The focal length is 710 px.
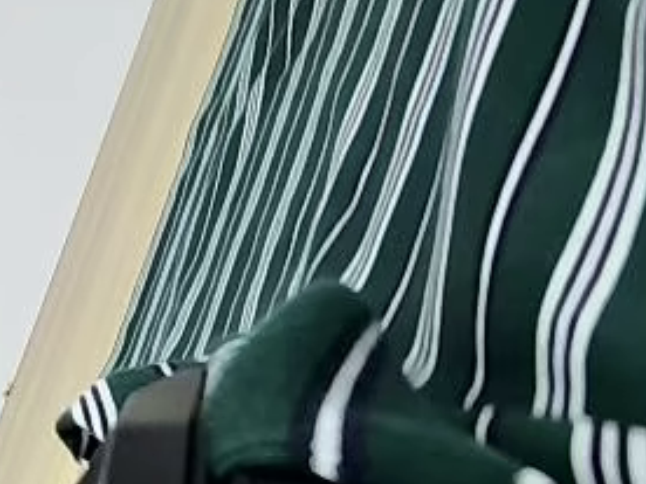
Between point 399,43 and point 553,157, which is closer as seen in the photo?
point 553,157

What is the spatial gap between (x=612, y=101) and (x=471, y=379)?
0.219 feet

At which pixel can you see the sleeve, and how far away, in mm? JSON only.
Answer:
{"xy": [375, 436], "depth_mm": 66}

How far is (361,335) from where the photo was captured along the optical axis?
81 millimetres

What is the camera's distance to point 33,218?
68.0cm

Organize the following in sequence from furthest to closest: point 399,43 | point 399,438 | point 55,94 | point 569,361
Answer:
point 55,94 → point 399,43 → point 569,361 → point 399,438

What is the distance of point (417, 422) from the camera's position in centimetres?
7.0

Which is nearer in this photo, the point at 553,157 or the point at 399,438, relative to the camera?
the point at 399,438

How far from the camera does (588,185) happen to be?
15.9 cm

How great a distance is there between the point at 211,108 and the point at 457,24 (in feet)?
0.737

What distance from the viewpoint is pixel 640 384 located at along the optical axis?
118 millimetres

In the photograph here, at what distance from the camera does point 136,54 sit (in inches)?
28.20

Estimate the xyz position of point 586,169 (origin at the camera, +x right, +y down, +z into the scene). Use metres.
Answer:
(0.053, -0.014, 0.162)

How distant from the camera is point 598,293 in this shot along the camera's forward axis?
13.8 centimetres

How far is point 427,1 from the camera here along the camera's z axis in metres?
0.243

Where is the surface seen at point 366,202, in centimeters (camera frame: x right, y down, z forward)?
(1.3, -1.2, 22.4)

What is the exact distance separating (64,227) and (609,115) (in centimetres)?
61.4

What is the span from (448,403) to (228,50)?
0.317m
